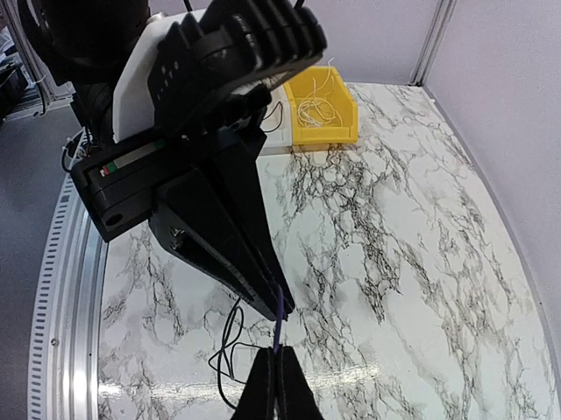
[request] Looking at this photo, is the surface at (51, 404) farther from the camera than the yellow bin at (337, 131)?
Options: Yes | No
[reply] No
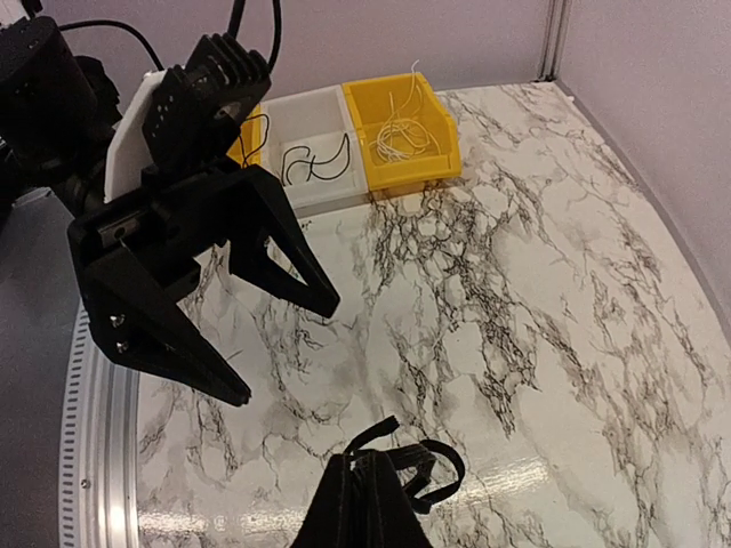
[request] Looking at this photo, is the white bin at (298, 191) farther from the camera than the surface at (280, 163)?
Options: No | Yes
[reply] No
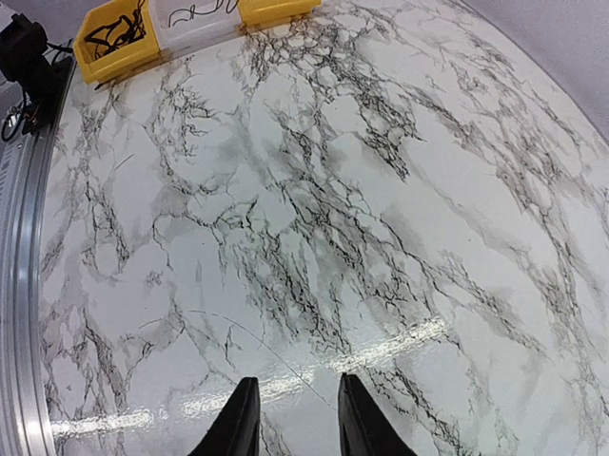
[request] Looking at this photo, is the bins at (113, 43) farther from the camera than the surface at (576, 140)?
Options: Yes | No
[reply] Yes
